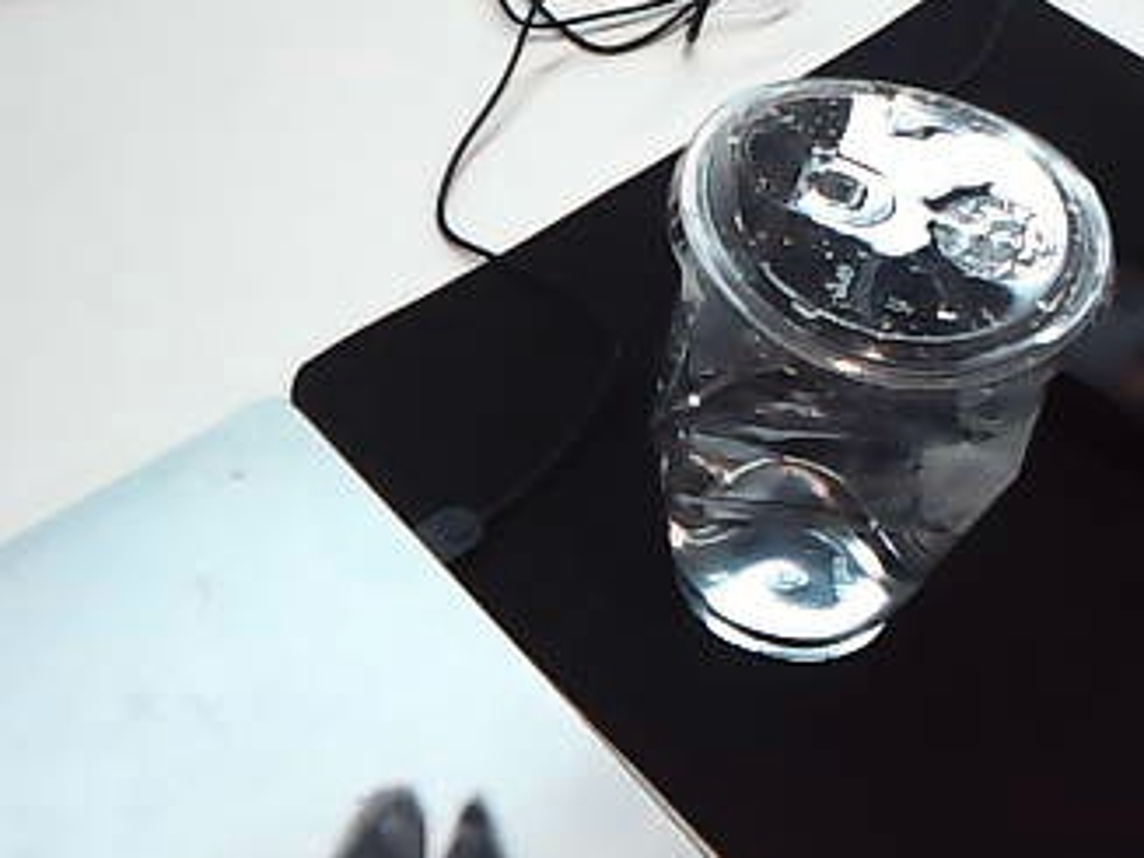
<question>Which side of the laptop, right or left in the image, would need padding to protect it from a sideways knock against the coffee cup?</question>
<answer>right</answer>
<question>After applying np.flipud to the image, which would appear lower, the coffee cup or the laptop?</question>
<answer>the coffee cup</answer>
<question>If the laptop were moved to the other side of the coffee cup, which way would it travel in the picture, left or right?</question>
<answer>right</answer>
